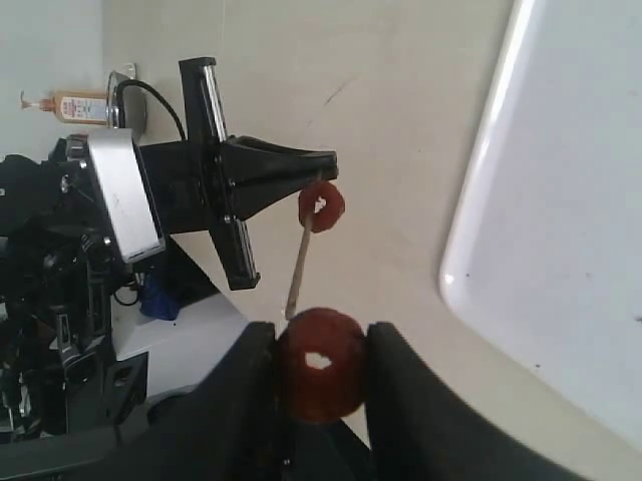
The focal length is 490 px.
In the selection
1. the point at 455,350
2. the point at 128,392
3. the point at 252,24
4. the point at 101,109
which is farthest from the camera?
the point at 101,109

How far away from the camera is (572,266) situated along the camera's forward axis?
1.033 ft

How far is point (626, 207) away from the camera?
28.5cm

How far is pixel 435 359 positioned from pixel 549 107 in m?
0.22

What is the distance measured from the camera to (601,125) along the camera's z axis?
29.6cm

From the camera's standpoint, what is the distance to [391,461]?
0.09m

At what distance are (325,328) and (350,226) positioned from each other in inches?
16.55

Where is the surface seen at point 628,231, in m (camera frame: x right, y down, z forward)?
(0.177, 0.006, 0.286)

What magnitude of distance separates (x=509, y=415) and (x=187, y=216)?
0.877 feet

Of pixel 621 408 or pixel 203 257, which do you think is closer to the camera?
pixel 621 408

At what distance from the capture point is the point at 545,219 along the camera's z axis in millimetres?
329

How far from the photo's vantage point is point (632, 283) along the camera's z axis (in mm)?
285

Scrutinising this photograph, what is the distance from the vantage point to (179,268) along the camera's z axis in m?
1.28

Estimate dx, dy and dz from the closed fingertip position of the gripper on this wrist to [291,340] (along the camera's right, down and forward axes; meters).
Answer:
(-0.006, -0.006, -0.013)

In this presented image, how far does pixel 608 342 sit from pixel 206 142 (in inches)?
10.46

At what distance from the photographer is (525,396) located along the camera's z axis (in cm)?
34.9

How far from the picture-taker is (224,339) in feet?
4.73

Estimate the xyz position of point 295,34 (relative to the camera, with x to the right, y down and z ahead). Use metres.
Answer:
(-0.030, -0.232, 0.617)

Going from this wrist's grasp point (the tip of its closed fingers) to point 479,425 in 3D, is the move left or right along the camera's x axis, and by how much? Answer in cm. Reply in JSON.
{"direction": "right", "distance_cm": 2.5}

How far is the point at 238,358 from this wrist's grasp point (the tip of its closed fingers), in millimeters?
29

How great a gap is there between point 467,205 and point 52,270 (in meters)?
1.00

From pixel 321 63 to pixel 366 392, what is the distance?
0.51 meters

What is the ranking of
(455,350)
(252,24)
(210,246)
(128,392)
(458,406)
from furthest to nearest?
(128,392) > (210,246) > (252,24) > (455,350) > (458,406)

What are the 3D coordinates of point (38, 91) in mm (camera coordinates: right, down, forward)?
(-1081, -500, 1924)

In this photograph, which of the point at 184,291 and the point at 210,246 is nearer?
the point at 210,246

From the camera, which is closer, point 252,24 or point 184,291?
point 252,24

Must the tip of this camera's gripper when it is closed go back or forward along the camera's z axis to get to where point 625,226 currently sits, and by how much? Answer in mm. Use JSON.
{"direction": "forward", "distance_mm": 166}
